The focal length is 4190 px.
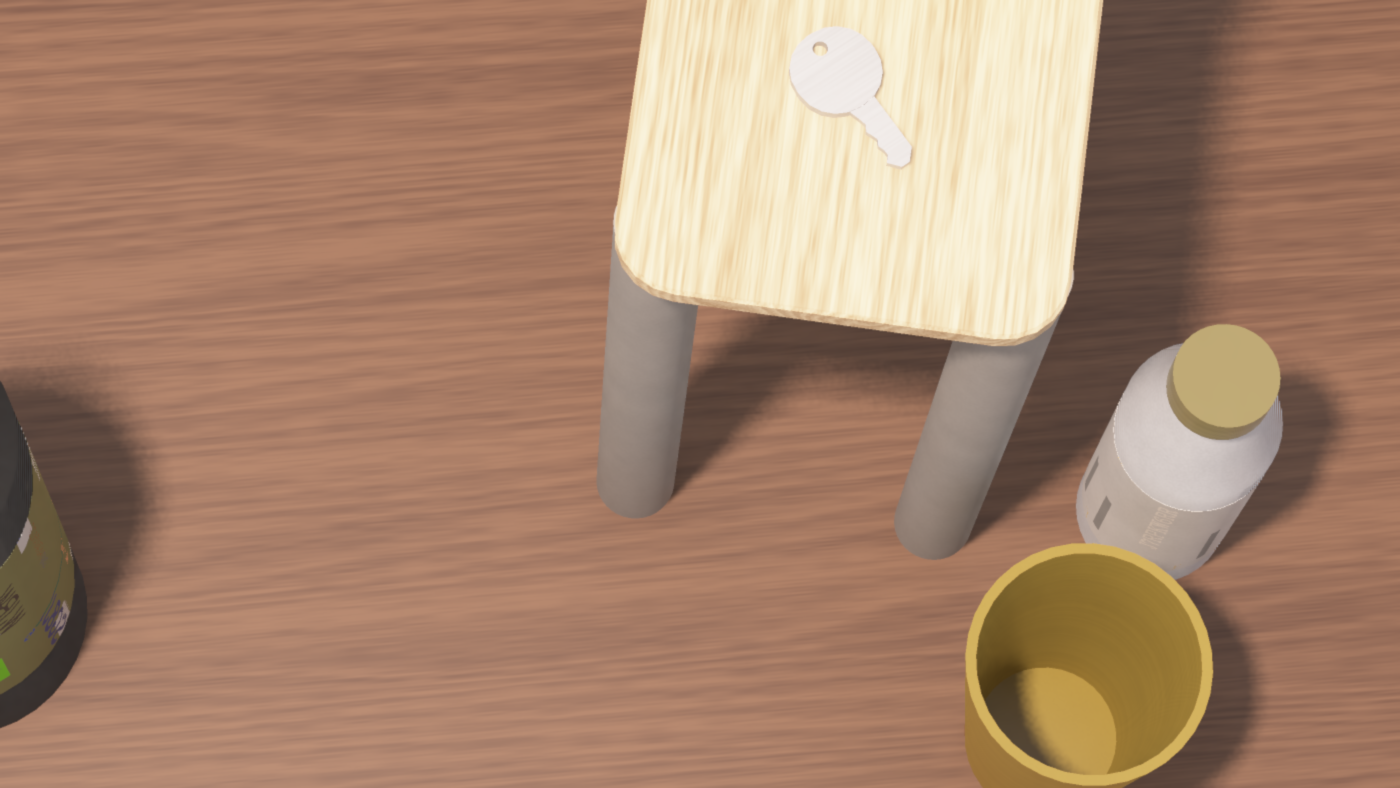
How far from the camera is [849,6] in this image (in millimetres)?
1077

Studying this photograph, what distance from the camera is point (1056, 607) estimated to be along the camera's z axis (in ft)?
4.04

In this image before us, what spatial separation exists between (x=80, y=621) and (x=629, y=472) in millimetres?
173

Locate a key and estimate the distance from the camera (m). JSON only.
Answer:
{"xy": [847, 86], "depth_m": 1.068}

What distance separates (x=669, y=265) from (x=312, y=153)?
296 mm

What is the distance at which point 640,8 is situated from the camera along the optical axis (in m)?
1.34

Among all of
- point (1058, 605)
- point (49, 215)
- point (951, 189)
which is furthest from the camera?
point (49, 215)

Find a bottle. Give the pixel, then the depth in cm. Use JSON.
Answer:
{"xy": [1184, 449], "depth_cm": 118.4}

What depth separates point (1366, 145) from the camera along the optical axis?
1.34 meters

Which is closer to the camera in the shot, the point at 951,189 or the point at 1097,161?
the point at 951,189

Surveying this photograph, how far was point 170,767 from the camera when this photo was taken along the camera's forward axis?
1268mm

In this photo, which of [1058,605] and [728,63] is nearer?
[728,63]

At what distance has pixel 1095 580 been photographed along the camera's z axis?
3.967 ft

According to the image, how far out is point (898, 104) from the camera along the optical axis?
1070mm

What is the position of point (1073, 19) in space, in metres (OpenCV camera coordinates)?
(0.096, -0.097, 1.079)

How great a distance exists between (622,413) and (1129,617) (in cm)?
16.2

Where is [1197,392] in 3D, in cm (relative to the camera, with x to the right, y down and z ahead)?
(13.8, 0.0, 116.2)

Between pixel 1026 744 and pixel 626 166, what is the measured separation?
29.5 centimetres

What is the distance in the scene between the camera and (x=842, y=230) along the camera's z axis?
1.06 metres
